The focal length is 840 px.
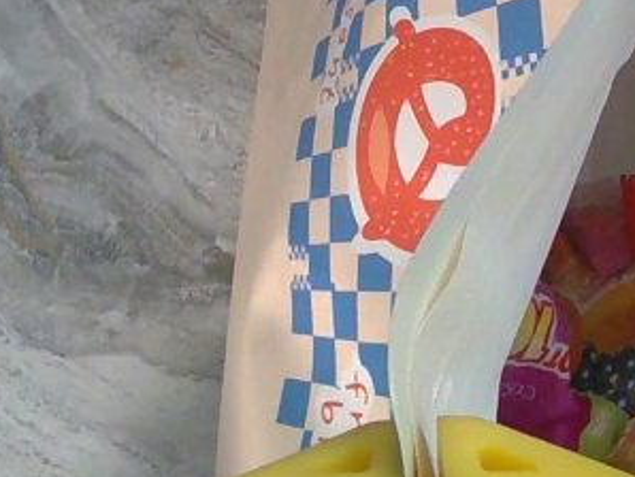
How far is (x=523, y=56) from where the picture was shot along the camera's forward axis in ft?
0.387

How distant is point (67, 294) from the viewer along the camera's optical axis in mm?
319

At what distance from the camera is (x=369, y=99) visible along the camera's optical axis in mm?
165

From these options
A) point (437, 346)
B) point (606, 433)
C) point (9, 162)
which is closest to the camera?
point (437, 346)

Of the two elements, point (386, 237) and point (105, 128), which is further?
point (105, 128)

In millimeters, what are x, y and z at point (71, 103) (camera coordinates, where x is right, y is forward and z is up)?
(-92, 324, 52)

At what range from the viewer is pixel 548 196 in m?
0.096

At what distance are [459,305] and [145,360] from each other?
0.804 feet

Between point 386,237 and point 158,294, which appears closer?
point 386,237

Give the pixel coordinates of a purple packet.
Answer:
[561,371]

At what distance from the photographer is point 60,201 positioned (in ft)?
1.052

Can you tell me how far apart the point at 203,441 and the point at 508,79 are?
23.7 cm

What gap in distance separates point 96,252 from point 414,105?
202 millimetres

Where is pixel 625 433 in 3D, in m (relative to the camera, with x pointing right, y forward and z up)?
(0.098, 0.265, -0.062)

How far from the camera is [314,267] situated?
0.190 m

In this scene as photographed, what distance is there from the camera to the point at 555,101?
93 mm

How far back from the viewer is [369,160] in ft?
0.538
